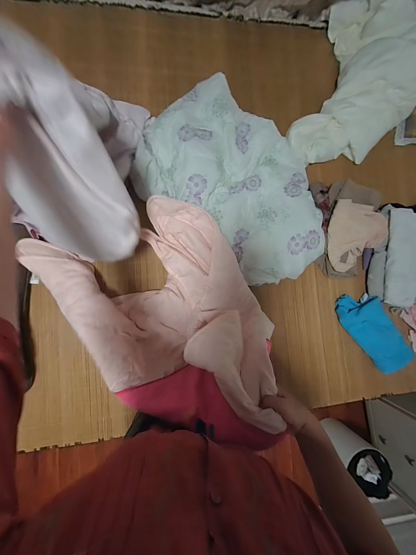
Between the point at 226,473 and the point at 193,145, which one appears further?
the point at 193,145

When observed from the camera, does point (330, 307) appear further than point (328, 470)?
Yes

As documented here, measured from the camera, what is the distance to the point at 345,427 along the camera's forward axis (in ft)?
3.74

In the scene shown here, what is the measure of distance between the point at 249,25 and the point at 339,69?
0.38m

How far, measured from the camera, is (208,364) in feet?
1.46

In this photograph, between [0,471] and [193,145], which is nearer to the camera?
[0,471]

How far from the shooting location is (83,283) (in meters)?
0.62

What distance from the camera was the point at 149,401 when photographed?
0.58m

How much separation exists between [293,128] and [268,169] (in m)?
0.24

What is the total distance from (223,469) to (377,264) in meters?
0.85

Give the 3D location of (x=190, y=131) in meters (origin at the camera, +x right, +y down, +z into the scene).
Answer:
(-0.056, -0.466, 0.691)

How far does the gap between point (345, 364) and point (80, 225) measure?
0.97 m

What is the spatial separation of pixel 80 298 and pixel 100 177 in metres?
0.34

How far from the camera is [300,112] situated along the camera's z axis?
82.8cm

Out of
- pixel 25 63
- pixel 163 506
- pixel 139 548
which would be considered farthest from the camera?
pixel 25 63

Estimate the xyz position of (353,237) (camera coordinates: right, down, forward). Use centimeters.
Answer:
(53.2, -14.5, 79.0)

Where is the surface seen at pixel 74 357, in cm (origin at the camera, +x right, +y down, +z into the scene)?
(-43.1, 25.8, 69.6)

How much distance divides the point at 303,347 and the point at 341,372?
0.18 meters

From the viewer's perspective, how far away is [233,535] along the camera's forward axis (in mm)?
208

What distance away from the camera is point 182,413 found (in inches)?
20.33

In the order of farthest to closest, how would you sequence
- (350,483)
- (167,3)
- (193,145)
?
(167,3), (193,145), (350,483)

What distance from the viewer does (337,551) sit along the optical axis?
0.22 m

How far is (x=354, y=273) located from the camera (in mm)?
803
